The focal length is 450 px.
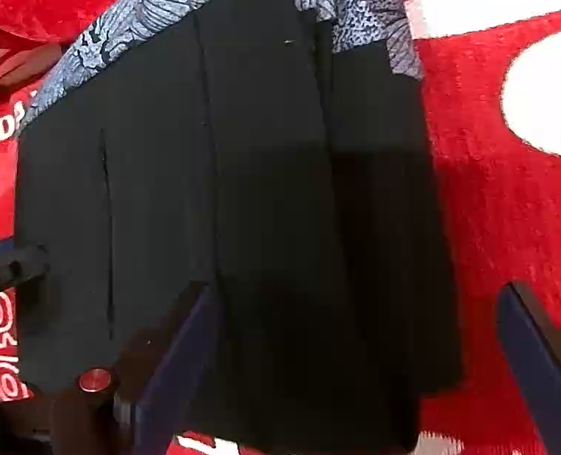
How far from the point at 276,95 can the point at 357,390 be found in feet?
0.307

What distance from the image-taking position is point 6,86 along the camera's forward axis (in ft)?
1.427

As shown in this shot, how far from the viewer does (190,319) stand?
0.103 meters

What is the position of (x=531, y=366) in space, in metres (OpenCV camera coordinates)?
(0.052, 0.032, 0.084)

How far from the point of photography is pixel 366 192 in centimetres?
13.6

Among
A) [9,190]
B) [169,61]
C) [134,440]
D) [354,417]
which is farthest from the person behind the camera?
[9,190]

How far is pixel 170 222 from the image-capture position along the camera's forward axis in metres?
0.172

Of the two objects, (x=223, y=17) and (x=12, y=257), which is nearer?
(x=223, y=17)

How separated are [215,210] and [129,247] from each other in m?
0.062

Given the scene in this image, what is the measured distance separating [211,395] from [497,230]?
12.0 cm

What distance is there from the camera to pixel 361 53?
0.467 feet

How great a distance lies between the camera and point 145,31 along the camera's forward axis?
178 millimetres

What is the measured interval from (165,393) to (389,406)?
0.068m

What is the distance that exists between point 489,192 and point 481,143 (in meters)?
0.020

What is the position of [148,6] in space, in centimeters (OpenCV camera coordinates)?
(-6.0, -9.1, 17.3)

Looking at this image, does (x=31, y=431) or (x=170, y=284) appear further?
(x=170, y=284)

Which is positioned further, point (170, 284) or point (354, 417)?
point (170, 284)

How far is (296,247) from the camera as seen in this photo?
0.136 m

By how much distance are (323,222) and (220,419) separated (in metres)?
0.081

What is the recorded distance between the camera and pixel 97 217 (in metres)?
0.210

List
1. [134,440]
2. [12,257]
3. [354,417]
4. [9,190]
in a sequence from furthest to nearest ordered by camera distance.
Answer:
[9,190] > [12,257] > [354,417] > [134,440]

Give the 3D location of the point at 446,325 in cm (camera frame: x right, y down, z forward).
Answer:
(5.4, 3.4, 14.2)

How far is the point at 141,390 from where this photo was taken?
0.079 m
